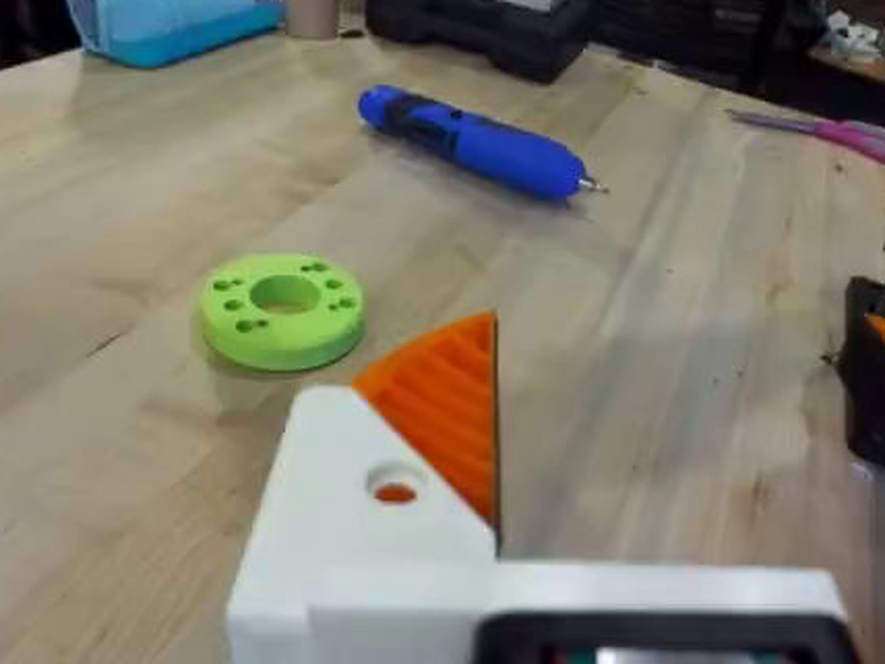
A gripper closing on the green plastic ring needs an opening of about 8.5cm.
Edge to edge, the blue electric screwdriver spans 4.5cm.
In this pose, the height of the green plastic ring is 1.9cm.
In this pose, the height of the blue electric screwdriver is 3.8cm.
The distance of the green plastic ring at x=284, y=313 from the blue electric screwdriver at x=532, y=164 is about 24.5cm.
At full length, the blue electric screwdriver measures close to 21.7cm.
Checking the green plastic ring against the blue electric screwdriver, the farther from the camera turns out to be the blue electric screwdriver.
